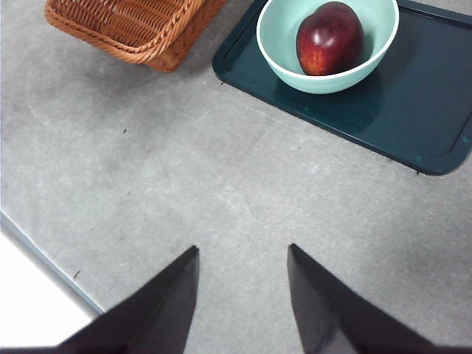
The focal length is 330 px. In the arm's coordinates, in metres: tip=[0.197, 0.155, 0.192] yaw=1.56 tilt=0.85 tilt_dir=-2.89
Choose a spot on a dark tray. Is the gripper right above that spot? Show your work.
Dark tray: pixel (408, 112)
Spot straight below the gripper: (301, 298)
Gap right in the image ~ 0.108 m
Gap up in the image ~ 0.155 m
Image right, in the arm's axes = (cos(yaw), sin(yaw)) = (cos(1.56), sin(1.56)) = (0.011, 1.000)
Image up, in the arm's axes = (-sin(yaw), cos(yaw)) = (-1.000, 0.011)
Move = gap right * image right + gap up * image up = 0.108 * (0.011, 1.000) + 0.155 * (-1.000, 0.011) = (-0.154, 0.110) m
Target = tip + move = (0.197, 0.155) + (-0.154, 0.110) = (0.043, 0.265) m
Length of the move = sqrt((-0.154)**2 + 0.110**2) = 0.189 m
Lined up (within 0.02 m)? 0.189 >= 0.02, so no
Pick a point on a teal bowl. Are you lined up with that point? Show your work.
Teal bowl: pixel (281, 18)
Spot straight below the gripper: (301, 298)
Gap right in the image ~ 0.006 m (measured parallel to the ground, though from here the point appears left of the landing spot)
Gap up in the image ~ 0.253 m
Image right, in the arm's axes = (cos(yaw), sin(yaw)) = (cos(1.56), sin(1.56)) = (0.011, 1.000)
Image up, in the arm's axes = (-sin(yaw), cos(yaw)) = (-1.000, 0.011)
Move = gap right * image right + gap up * image up = 0.006 * (0.011, 1.000) + 0.253 * (-1.000, 0.011) = (-0.253, 0.009) m
Target = tip + move = (0.197, 0.155) + (-0.253, 0.009) = (-0.056, 0.164) m
Length of the move = sqrt((-0.253)**2 + 0.009**2) = 0.253 m
Lined up (within 0.02 m)? 0.253 >= 0.02, so no
